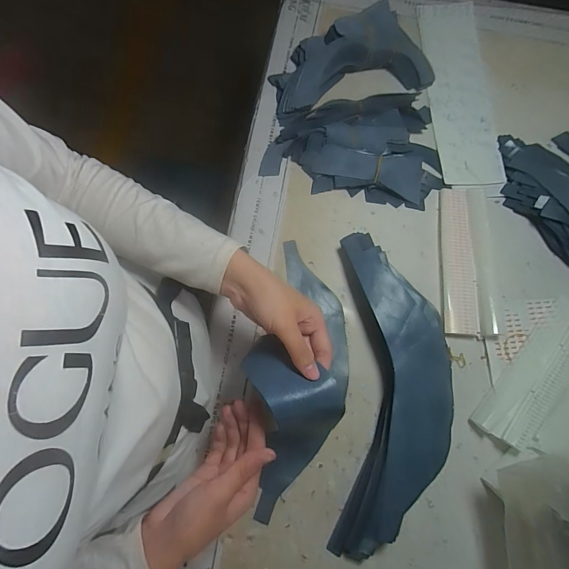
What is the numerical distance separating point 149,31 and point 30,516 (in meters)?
2.125

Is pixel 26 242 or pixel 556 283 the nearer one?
pixel 26 242

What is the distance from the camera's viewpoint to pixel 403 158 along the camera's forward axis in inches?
19.43

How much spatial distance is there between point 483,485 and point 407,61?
0.580 metres

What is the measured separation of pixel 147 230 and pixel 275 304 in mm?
140

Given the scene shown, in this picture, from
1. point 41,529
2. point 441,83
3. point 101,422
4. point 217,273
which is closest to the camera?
point 41,529

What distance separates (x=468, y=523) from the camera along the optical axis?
1.363 ft

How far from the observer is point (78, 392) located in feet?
0.580

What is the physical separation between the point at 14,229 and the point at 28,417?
0.086m

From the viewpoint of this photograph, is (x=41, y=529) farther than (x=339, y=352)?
No

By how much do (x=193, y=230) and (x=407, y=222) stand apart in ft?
1.024

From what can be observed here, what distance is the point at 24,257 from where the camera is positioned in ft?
0.529

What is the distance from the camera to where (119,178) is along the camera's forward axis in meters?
0.346

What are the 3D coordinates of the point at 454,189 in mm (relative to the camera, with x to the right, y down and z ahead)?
(240, -134, 496)

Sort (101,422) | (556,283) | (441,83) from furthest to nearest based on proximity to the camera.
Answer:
(441,83) → (556,283) → (101,422)

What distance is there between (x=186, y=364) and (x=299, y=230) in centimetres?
24.0

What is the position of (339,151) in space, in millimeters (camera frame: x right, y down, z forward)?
(76, -182, 481)

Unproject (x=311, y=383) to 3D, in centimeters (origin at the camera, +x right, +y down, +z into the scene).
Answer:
(2.4, 8.6, 30.5)

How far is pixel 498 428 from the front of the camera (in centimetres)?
41.5

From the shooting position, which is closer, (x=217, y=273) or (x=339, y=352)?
(x=217, y=273)

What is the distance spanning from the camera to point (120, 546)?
0.274 meters

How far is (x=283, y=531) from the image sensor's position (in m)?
0.405

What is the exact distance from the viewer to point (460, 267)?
469 millimetres
